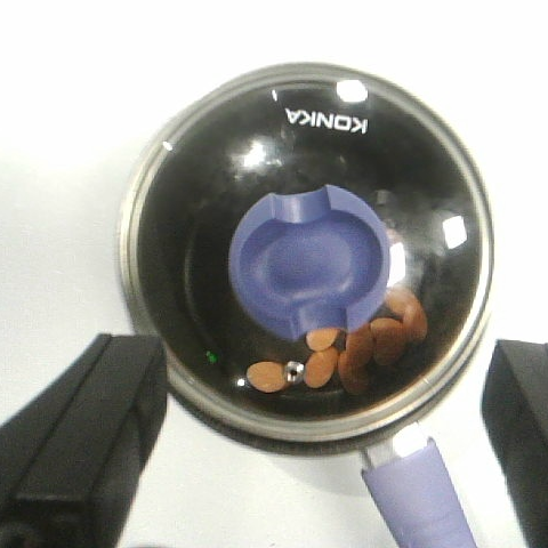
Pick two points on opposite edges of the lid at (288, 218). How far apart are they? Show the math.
True span ≈ 17.6 cm
Endpoints: (214, 93), (407, 419)
Span in the image = √((407 − 214)² + (419 − 93)²) = 379 px
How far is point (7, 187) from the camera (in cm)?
34.4
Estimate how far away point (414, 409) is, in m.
0.256
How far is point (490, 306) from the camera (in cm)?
25.7
